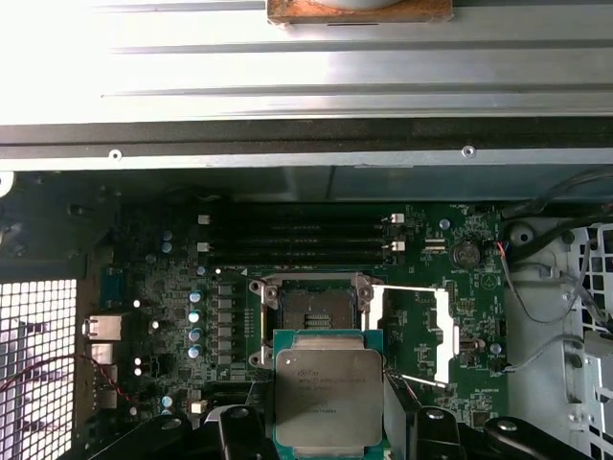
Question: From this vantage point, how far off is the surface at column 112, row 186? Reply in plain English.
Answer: Somewhere near 23.3 cm.

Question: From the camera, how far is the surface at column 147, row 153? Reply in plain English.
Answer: Looks like 14.6 cm.

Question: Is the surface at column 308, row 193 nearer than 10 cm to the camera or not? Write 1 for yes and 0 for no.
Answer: 0

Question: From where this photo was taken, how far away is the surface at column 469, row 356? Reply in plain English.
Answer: Maybe 28.0 cm.

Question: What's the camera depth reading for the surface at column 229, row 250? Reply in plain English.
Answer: 29.1 cm from the camera.

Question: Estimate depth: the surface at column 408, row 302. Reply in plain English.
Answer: I'd estimate 28.8 cm.

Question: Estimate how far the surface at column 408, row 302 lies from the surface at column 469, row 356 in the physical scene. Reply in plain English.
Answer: ~6.0 cm

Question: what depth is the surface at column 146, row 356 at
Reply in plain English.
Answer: Close to 28.3 cm.

